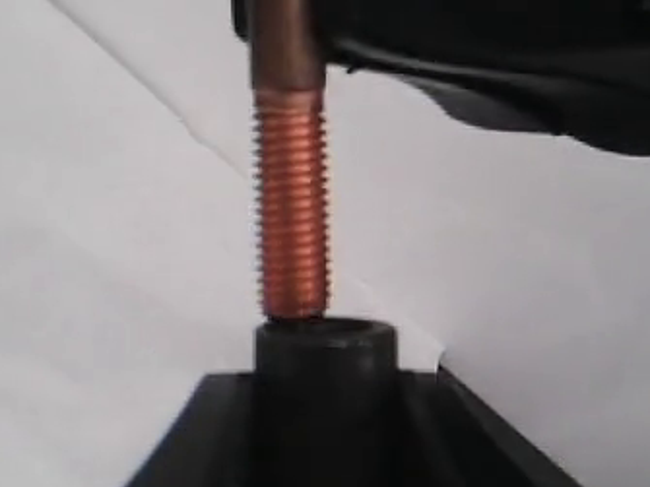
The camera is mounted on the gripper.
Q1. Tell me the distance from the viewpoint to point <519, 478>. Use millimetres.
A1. 91

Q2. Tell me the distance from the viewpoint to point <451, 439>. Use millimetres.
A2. 98

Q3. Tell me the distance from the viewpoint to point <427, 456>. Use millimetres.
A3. 95

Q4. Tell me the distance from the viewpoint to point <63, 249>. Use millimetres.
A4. 544

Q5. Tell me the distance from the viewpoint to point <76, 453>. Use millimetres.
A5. 451

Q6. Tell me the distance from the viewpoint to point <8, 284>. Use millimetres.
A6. 494

